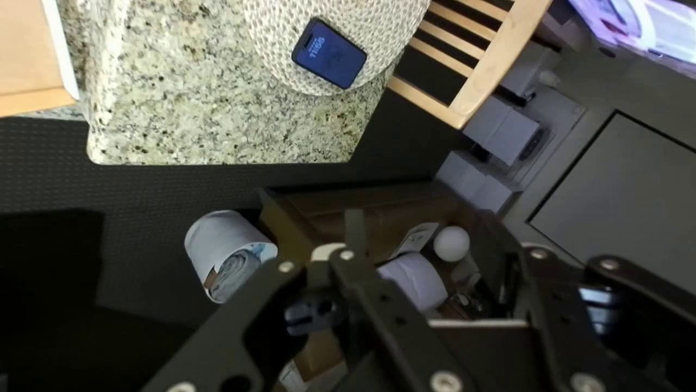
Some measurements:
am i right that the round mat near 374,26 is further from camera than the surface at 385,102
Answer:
no
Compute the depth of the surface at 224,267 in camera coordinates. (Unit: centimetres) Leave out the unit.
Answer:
213.7
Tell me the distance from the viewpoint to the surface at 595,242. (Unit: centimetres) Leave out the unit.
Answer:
312.9
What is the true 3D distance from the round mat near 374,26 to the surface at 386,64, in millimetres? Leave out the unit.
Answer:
89
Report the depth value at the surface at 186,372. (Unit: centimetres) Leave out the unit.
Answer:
7.9
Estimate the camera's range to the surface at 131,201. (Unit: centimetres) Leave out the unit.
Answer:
173.5
